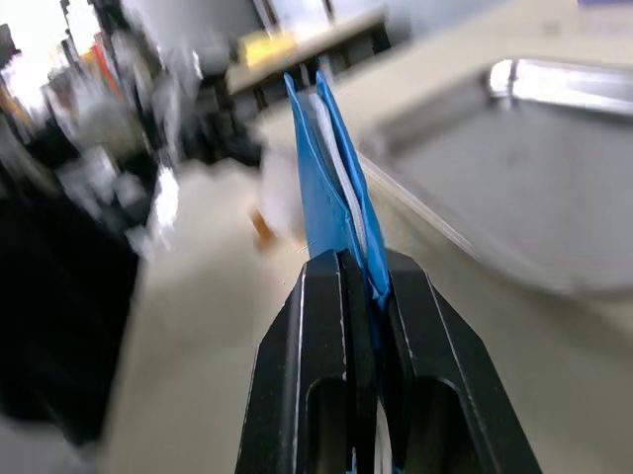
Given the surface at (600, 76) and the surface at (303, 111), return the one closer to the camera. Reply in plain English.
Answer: It's the surface at (303, 111).
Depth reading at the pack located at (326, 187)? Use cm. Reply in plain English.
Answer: About 10.3 centimetres from the camera.
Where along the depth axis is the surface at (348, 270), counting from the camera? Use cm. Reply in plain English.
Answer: The depth is 7.7 centimetres.
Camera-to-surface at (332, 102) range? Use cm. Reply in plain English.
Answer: Close to 11.6 centimetres.
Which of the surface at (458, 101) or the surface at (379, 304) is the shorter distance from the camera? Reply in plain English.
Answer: The closer one is the surface at (379, 304).
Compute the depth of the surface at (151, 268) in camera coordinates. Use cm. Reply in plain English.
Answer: 40.8 centimetres.
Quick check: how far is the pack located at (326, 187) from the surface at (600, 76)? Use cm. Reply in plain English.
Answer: My estimate is 35.0 centimetres.
